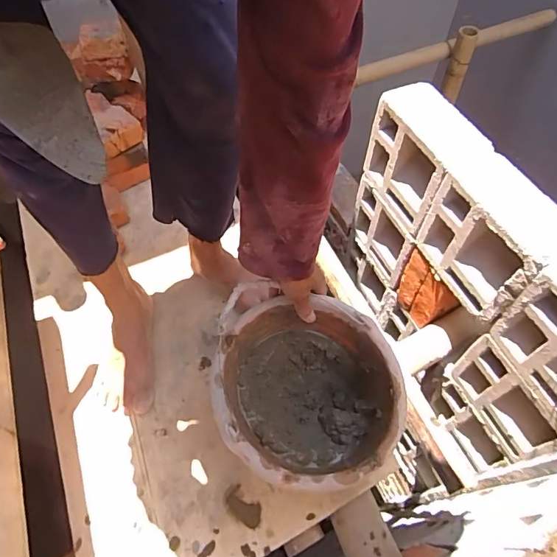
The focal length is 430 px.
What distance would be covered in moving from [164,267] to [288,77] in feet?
4.546

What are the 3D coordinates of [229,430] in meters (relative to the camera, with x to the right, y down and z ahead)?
(-0.059, 0.180, 0.541)

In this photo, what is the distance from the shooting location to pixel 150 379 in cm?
74.3

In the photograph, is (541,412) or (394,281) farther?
(394,281)

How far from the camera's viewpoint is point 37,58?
39.4 centimetres

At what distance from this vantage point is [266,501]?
2.149 ft

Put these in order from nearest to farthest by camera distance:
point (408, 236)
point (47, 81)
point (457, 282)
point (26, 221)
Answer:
1. point (47, 81)
2. point (457, 282)
3. point (408, 236)
4. point (26, 221)

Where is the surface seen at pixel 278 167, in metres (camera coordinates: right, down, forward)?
(0.000, -0.108, 0.401)

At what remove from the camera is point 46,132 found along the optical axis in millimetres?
403

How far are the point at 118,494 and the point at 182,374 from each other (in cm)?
19.3

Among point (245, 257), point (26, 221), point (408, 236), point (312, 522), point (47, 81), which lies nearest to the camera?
point (47, 81)

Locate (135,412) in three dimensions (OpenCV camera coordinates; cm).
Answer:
(-23.0, 21.1, 71.9)

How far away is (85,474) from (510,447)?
2.347 ft

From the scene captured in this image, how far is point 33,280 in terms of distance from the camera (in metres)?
0.878

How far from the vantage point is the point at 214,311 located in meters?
0.820

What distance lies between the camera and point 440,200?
0.697 m

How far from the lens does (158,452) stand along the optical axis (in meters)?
0.698

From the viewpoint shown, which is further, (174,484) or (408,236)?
(408,236)

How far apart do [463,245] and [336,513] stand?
0.453 meters

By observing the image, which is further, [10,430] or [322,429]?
[322,429]

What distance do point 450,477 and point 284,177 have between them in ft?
1.841

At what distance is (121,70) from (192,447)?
0.861 meters

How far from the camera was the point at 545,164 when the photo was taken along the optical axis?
1.502 meters
